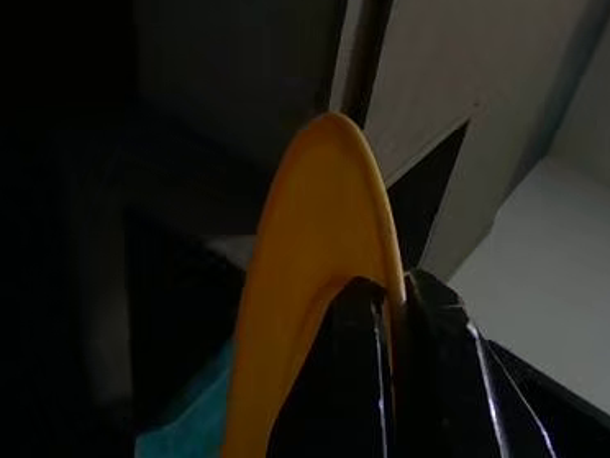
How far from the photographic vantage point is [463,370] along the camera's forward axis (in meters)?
0.077

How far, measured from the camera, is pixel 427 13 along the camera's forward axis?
2.499 feet

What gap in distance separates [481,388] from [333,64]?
631mm

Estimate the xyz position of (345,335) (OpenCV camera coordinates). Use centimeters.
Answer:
(0.5, 1.3, 8.5)

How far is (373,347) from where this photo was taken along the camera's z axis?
0.083m

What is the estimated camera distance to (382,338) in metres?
0.086

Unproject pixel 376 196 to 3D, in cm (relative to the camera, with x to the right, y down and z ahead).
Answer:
(1.3, -0.6, 11.8)

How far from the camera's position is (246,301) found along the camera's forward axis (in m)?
0.246

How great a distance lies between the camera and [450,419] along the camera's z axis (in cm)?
7.2

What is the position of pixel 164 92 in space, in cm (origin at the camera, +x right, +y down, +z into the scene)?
(-19.3, -18.9, 92.1)

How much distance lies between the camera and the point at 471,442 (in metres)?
0.069

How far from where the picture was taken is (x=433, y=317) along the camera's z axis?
0.088 m

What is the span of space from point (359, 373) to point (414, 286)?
0.074ft

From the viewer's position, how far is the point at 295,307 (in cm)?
20.1
